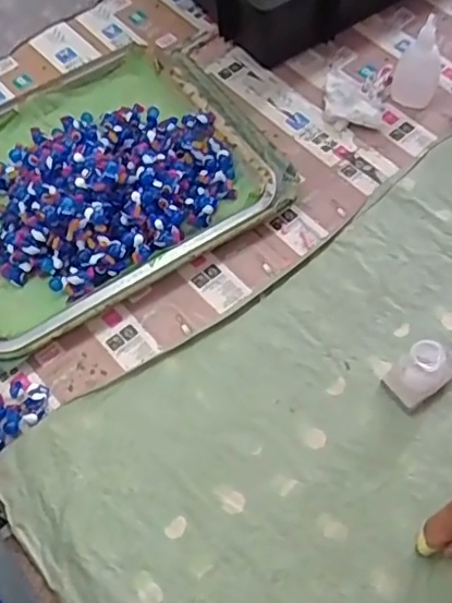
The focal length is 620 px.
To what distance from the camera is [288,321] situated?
0.538 meters

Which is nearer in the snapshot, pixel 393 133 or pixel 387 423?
pixel 387 423

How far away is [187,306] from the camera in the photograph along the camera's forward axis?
1.818ft

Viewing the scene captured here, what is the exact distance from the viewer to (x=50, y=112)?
0.659 meters

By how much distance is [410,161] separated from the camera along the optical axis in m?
0.622

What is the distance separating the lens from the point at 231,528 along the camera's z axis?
45.1 centimetres

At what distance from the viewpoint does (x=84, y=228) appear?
54.9 centimetres

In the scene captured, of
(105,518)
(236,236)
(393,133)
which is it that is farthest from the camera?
(393,133)

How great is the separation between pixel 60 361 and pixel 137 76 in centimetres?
31.7

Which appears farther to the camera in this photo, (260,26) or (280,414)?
(260,26)

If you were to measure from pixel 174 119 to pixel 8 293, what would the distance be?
0.236m

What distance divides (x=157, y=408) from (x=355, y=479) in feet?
0.552

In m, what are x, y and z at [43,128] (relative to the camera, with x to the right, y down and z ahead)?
(-0.188, -0.176, 0.659)

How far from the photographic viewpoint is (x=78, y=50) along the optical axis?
2.384 feet

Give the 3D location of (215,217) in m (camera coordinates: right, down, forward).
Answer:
(-0.010, -0.077, 0.591)

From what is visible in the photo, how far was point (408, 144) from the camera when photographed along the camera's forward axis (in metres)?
0.636

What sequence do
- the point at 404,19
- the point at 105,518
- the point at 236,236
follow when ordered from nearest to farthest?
the point at 105,518 < the point at 236,236 < the point at 404,19

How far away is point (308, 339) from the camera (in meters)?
0.528

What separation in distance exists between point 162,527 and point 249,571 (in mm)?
73

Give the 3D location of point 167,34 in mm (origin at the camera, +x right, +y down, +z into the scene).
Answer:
(-66, -301, 735)

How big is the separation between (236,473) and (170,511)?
0.058 metres

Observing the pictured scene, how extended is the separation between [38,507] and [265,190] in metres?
0.339
